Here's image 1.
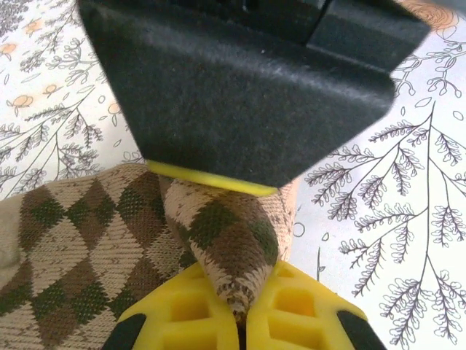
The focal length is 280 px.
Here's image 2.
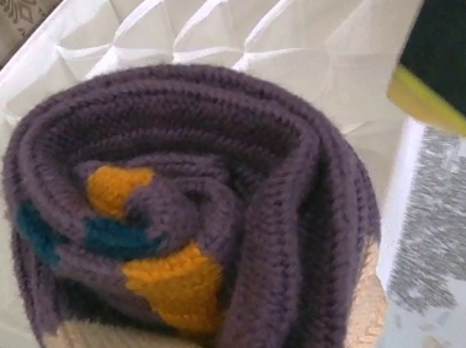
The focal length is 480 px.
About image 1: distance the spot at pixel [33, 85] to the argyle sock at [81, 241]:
135 mm
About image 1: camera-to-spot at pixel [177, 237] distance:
90 mm
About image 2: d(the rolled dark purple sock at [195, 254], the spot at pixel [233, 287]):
7 mm
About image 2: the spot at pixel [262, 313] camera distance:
59 mm
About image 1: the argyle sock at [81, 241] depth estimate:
120 mm
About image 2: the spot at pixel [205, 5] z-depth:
404 mm
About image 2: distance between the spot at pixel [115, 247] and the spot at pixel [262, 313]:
20 mm
